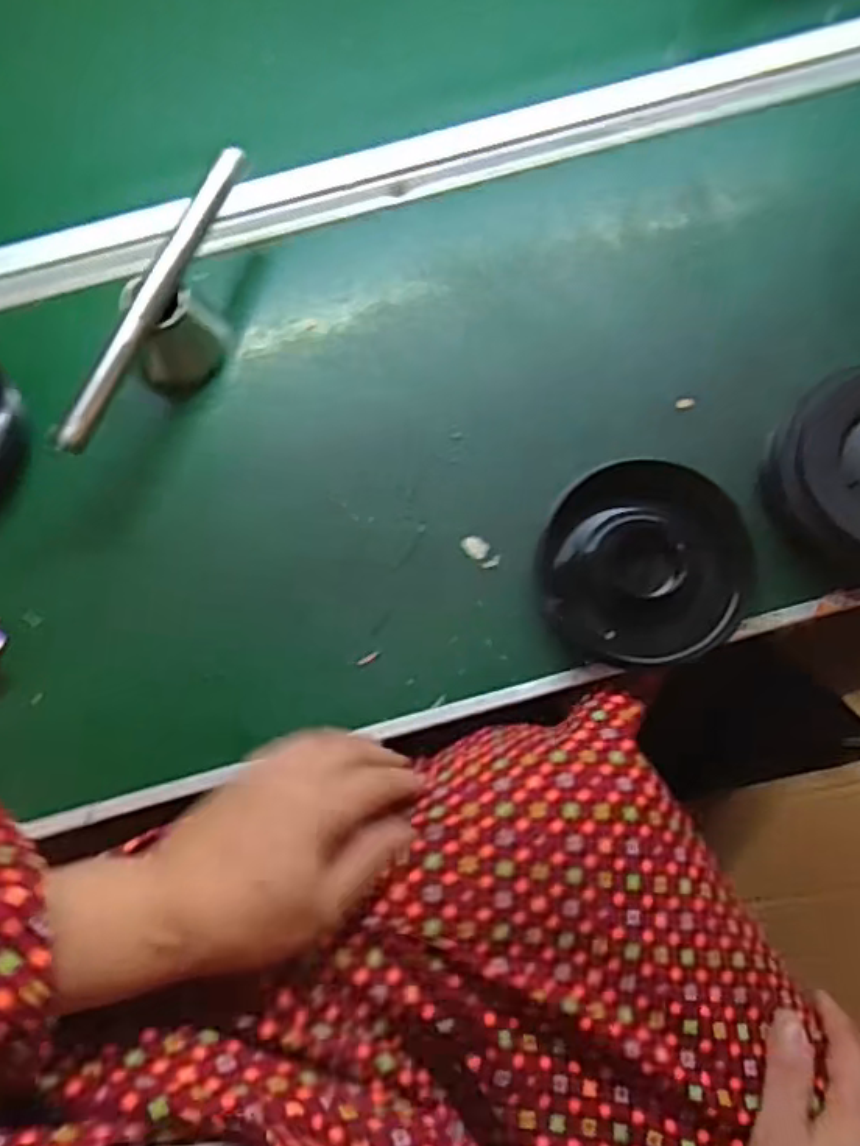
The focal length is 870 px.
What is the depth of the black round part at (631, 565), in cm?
51.1
